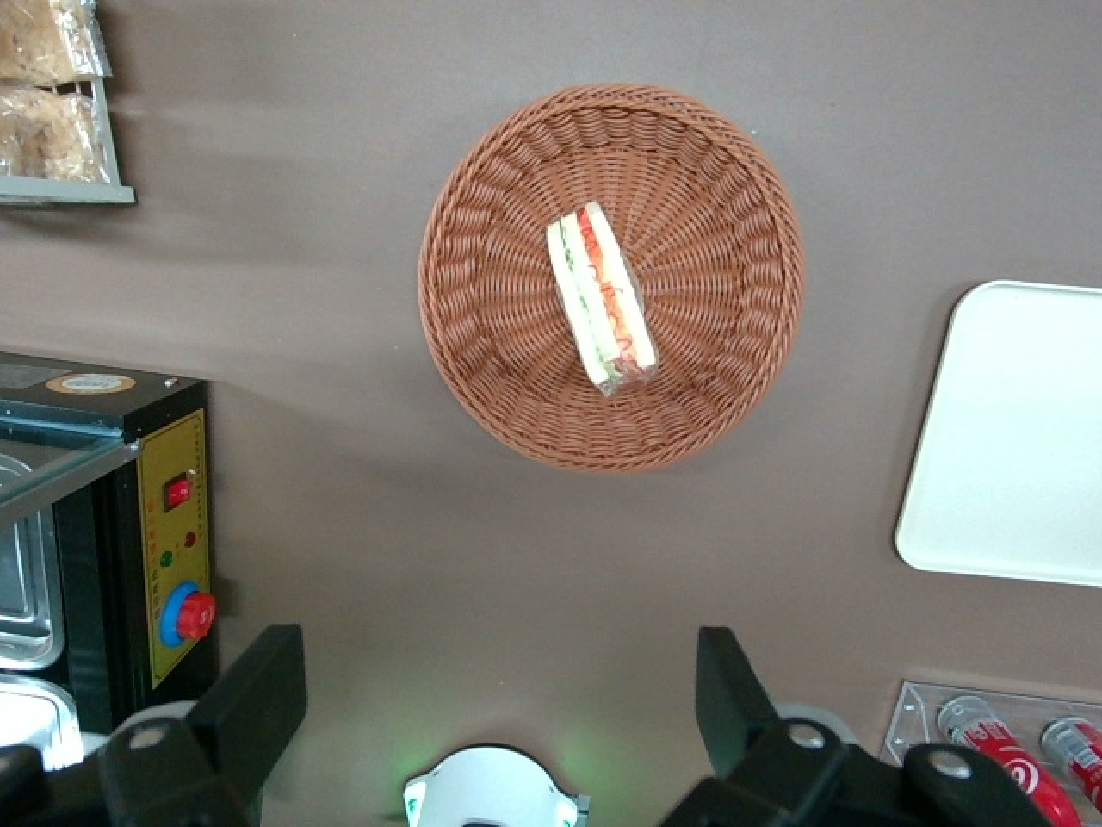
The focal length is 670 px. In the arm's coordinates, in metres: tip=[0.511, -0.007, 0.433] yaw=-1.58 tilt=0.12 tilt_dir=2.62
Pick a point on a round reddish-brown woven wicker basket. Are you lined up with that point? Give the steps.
Round reddish-brown woven wicker basket: at (501, 174)
Where the gripper would land: (566, 353)
Gap right in the image ≈ -0.048 m
Gap up in the image ≈ 0.142 m
Image right, in the arm's axes = (cos(yaw), sin(yaw)) = (cos(-1.58), sin(-1.58)) = (-0.009, -1.000)
Image up, in the arm's axes = (-sin(yaw), cos(yaw)) = (1.000, -0.009)
Move = gap right · image right + gap up · image up = -0.048 · (-0.009, -1.000) + 0.142 · (1.000, -0.009) = (0.142, 0.047) m
Target = tip + move = (0.511, -0.007) + (0.142, 0.047) = (0.653, 0.040) m
Length of the move = √(0.142² + 0.047²) = 0.150 m
Lined up (within 0.02 m)? 0.150 ≥ 0.02, so no
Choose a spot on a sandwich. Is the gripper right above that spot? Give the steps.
Sandwich: at (600, 295)
Where the gripper would land: (566, 353)
Gap right in the image ≈ 0.026 m
Gap up in the image ≈ 0.055 m
Image right, in the arm's axes = (cos(yaw), sin(yaw)) = (cos(-1.58), sin(-1.58)) = (-0.009, -1.000)
Image up, in the arm's axes = (-sin(yaw), cos(yaw)) = (1.000, -0.009)
Move = gap right · image right + gap up · image up = 0.026 · (-0.009, -1.000) + 0.055 · (1.000, -0.009) = (0.055, -0.026) m
Target = tip + move = (0.511, -0.007) + (0.055, -0.026) = (0.566, -0.033) m
Length of the move = √(0.055² + (-0.026)²) = 0.061 m
Lined up (within 0.02 m)? 0.061 ≥ 0.02, so no
